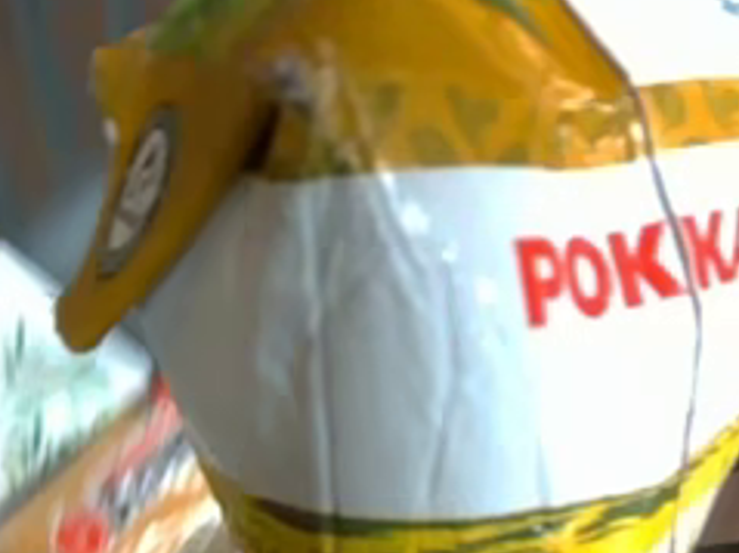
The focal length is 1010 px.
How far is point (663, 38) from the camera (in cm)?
6.5
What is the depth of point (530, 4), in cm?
6.1
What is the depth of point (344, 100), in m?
0.056
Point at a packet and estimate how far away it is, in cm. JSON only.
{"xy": [465, 220], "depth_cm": 5.6}
